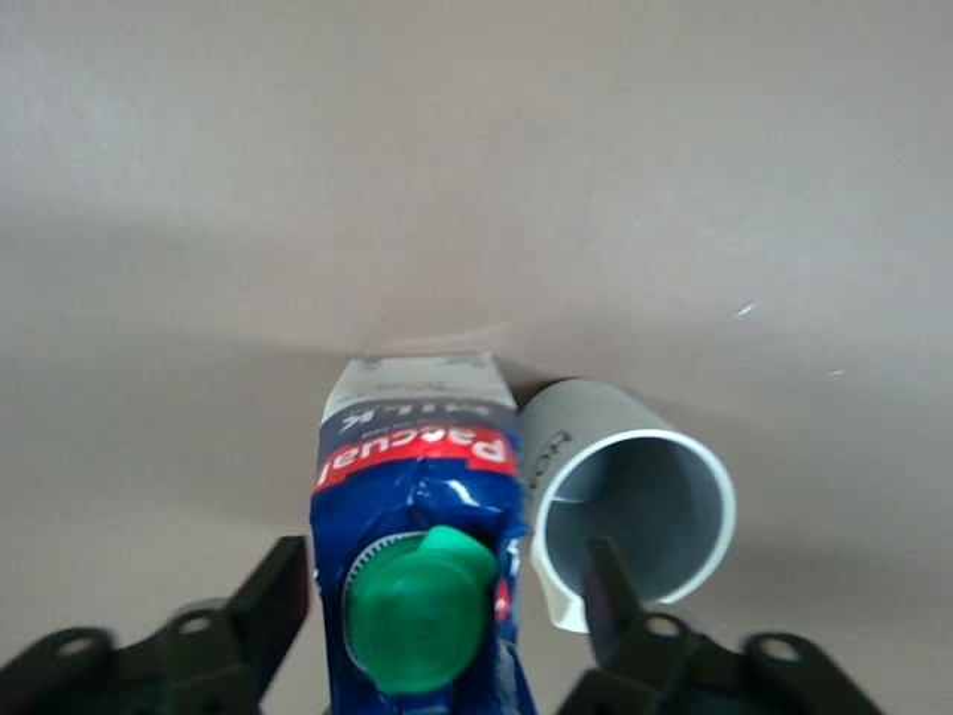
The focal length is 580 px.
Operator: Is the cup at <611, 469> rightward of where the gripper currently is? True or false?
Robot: true
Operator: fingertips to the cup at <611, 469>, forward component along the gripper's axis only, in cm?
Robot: about 15.4 centimetres
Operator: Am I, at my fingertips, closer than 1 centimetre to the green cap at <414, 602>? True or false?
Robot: false
